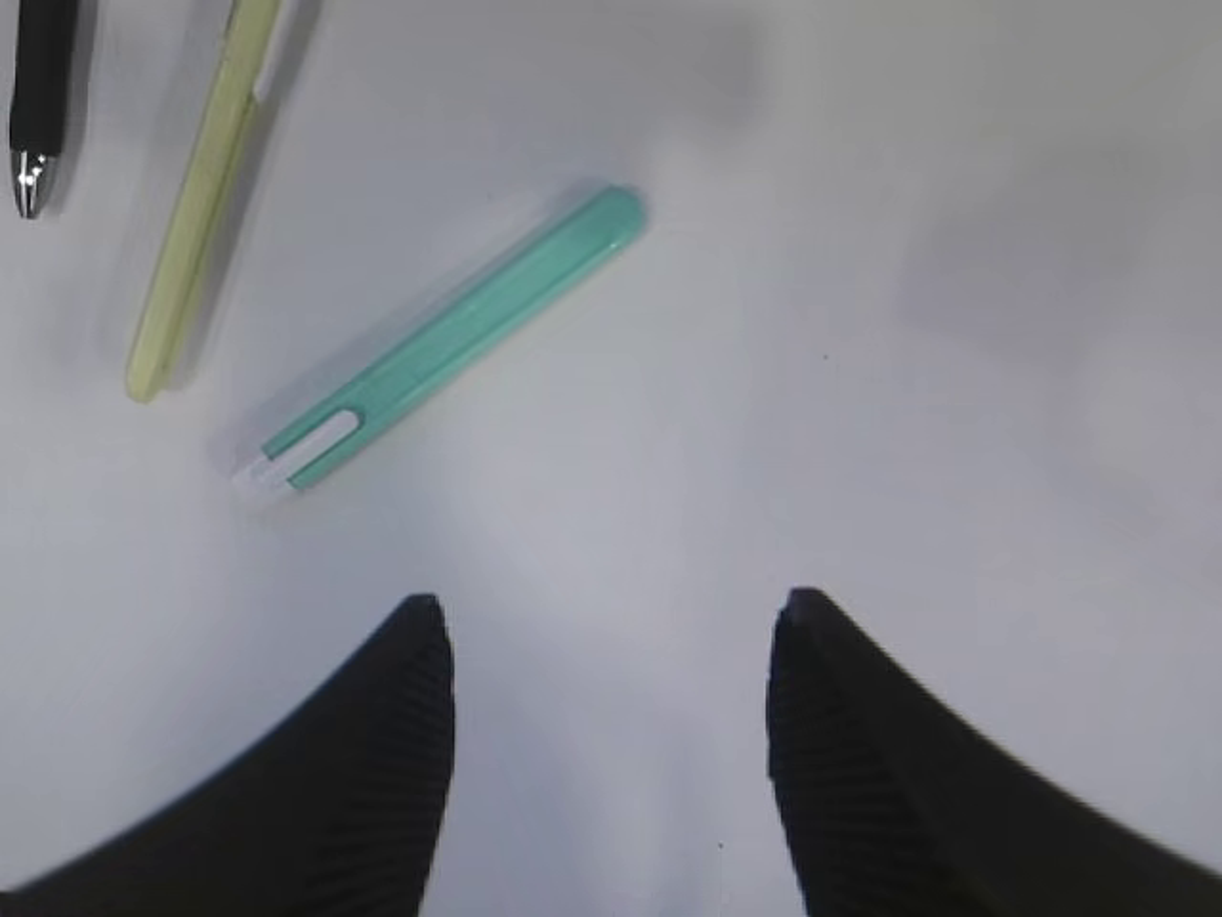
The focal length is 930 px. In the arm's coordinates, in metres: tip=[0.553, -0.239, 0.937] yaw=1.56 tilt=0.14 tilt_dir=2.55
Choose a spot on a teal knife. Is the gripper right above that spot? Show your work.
Teal knife: pixel (449, 341)
Where the gripper would land: (554, 357)
Error right in the image ≈ -0.028 m
Error up in the image ≈ 0.007 m
Image right, in the arm's axes = (cos(yaw), sin(yaw)) = (cos(1.56), sin(1.56)) = (0.011, 1.000)
Image up, in the arm's axes = (-sin(yaw), cos(yaw)) = (-1.000, 0.011)
Move = error right × image right + error up × image up = -0.028 × (0.011, 1.000) + 0.007 × (-1.000, 0.011) = (-0.007, -0.028) m
New position = tip + move = (0.553, -0.239) + (-0.007, -0.028) = (0.546, -0.267) m
Distance to move = √((-0.007)² + (-0.028)²) = 0.029 m
Lined up (within 0.02 m)? 0.029 ≥ 0.02, so no
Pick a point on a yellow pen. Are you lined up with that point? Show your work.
Yellow pen: pixel (199, 199)
Where the gripper would land: (554, 357)
Error right in the image ≈ -0.085 m
Error up in the image ≈ 0.043 m
Image right, in the arm's axes = (cos(yaw), sin(yaw)) = (cos(1.56), sin(1.56)) = (0.011, 1.000)
Image up, in the arm's axes = (-sin(yaw), cos(yaw)) = (-1.000, 0.011)
Move = error right × image right + error up × image up = -0.085 × (0.011, 1.000) + 0.043 × (-1.000, 0.011) = (-0.044, -0.085) m
New position = tip + move = (0.553, -0.239) + (-0.044, -0.085) = (0.509, -0.324) m
Distance to move = √((-0.044)² + (-0.085)²) = 0.096 m
Lined up (within 0.02 m)? 0.096 ≥ 0.02, so no
